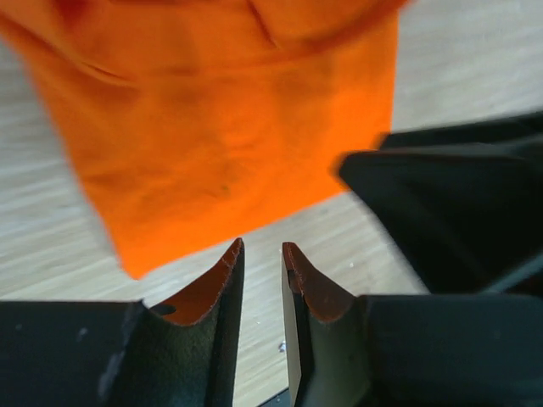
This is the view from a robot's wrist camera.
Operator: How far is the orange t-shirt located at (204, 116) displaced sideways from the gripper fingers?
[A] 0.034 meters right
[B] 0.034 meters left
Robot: B
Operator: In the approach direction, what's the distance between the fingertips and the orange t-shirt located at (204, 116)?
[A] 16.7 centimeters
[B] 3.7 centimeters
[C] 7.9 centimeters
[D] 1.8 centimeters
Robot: C
